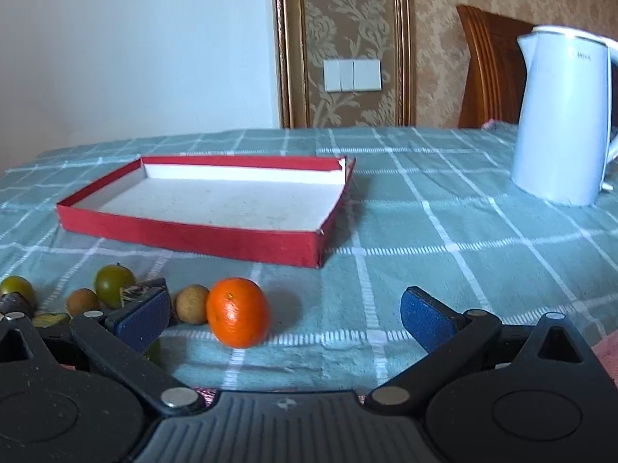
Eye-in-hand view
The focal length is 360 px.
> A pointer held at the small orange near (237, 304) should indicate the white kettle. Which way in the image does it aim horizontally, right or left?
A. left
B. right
B.
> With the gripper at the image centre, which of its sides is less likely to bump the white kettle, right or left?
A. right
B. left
B.
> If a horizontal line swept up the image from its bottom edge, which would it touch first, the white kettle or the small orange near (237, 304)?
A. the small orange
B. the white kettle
A.
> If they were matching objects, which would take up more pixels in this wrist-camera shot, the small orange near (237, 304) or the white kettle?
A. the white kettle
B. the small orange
B.
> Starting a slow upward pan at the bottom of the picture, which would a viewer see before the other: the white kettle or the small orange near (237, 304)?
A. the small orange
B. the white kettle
A.
